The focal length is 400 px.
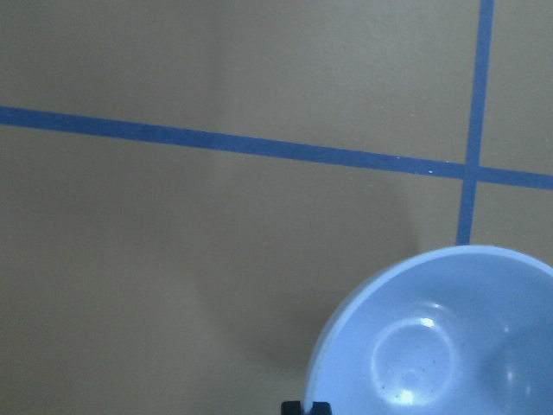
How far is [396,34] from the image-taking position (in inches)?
9.85

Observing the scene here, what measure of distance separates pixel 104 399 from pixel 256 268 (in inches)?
4.52

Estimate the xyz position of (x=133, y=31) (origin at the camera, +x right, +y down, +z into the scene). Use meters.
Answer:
(-0.081, -0.101, 0.227)

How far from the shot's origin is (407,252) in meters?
0.26

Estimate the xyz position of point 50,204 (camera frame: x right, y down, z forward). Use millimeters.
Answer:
(-126, -3, 223)

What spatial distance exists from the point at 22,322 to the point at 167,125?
0.446 feet

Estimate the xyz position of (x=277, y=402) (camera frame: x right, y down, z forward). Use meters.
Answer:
(0.001, 0.119, 0.247)

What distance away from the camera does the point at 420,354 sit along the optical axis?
20.6 cm

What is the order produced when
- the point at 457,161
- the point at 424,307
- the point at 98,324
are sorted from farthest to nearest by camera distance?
1. the point at 457,161
2. the point at 98,324
3. the point at 424,307

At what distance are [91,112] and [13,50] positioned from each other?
5.2cm

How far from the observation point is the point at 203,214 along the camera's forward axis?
236 mm

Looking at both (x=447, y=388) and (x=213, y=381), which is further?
(x=213, y=381)

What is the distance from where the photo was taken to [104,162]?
0.23m

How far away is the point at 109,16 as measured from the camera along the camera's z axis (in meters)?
0.22

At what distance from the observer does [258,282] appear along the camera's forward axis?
24.3cm

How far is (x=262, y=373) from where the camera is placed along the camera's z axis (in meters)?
0.24

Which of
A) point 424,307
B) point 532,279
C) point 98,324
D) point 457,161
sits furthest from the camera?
point 457,161

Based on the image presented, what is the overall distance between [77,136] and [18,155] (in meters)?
0.03

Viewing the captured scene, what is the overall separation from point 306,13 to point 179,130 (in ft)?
0.34

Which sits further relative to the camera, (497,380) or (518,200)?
(518,200)

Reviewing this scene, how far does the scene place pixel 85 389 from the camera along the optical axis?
0.750 feet

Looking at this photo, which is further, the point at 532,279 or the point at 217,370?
the point at 217,370

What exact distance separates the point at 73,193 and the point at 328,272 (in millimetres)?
156
